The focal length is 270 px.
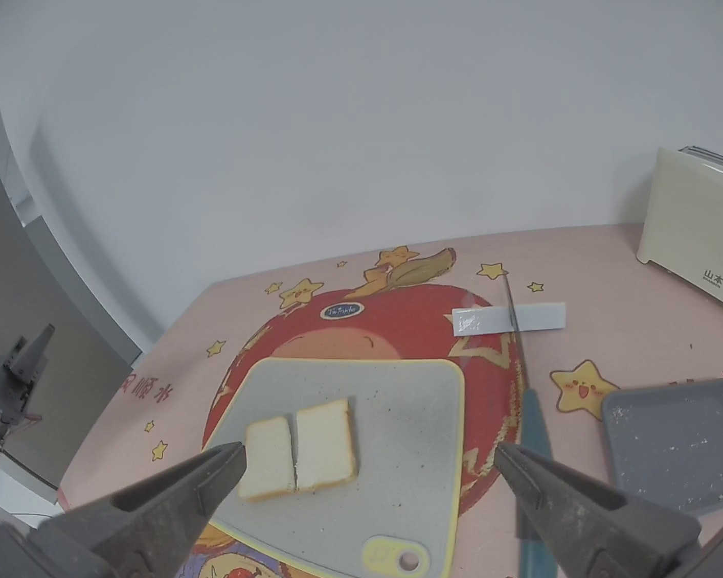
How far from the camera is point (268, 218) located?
1.682 feet

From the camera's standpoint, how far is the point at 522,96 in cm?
29.0

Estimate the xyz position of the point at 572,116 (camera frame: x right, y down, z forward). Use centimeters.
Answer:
(29.5, -25.6, 27.9)

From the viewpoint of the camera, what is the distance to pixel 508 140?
337mm

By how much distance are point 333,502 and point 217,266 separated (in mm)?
410

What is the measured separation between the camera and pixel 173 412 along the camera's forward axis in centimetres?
20.9

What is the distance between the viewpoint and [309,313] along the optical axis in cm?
26.4

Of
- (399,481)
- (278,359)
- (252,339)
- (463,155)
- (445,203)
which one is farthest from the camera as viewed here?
(445,203)

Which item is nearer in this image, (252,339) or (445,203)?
(252,339)

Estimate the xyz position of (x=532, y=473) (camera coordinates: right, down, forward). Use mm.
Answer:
(53, 56, 61)

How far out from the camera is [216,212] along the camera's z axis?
1.902 feet

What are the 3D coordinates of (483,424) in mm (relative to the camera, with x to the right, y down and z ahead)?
(76, 83, 141)

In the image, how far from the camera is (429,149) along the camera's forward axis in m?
0.38

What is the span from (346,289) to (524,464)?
0.764ft

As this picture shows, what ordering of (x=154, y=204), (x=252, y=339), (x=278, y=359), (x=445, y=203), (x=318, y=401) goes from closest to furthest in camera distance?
(x=318, y=401)
(x=278, y=359)
(x=252, y=339)
(x=445, y=203)
(x=154, y=204)

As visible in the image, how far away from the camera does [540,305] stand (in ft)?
0.62

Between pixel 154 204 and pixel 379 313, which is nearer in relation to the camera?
pixel 379 313

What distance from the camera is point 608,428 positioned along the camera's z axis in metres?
0.11

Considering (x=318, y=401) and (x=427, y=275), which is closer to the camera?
(x=318, y=401)

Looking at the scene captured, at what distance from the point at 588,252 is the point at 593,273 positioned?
0.04 m

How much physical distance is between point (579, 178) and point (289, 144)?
481mm

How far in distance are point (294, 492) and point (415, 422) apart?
90 millimetres

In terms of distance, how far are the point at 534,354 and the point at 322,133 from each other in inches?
17.03
